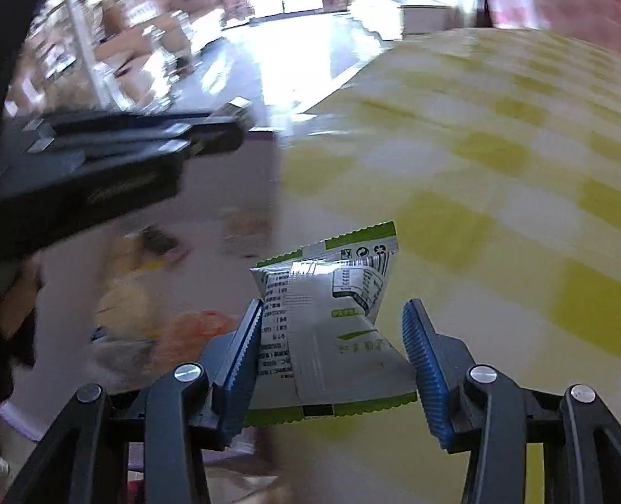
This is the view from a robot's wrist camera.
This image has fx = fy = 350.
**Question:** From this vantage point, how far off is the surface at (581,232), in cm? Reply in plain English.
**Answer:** In camera coordinates, the surface at (581,232) has a depth of 18.5 centimetres.

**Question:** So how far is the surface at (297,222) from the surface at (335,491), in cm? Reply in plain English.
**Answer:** The direct distance between the surface at (297,222) and the surface at (335,491) works out to 16.1 centimetres.

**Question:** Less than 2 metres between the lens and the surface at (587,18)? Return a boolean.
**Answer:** True

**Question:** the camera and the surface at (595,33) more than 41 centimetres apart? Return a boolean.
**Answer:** True

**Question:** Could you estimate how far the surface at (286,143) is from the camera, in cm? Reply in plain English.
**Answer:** The estimated depth of the surface at (286,143) from the camera is 29.7 centimetres.

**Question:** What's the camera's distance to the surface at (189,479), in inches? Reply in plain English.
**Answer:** The distance from the camera to the surface at (189,479) is 1.9 inches.

